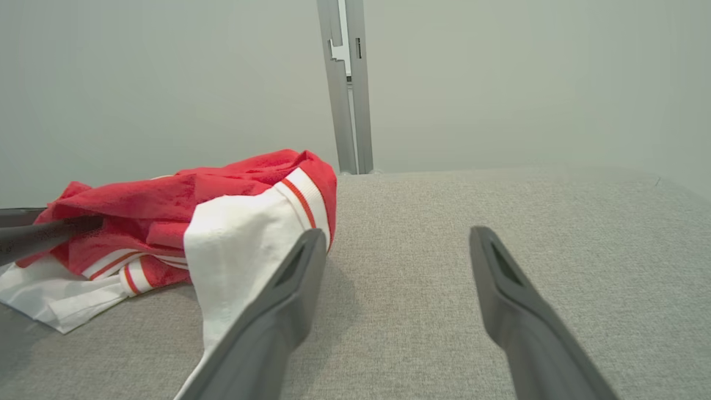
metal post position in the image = (344, 56)
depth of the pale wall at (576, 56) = 0.64 m
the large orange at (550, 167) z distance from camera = no large orange in this image
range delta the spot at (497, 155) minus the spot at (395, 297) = 0.48 m
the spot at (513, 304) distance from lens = 0.08 m
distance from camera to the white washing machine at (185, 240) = no white washing machine visible
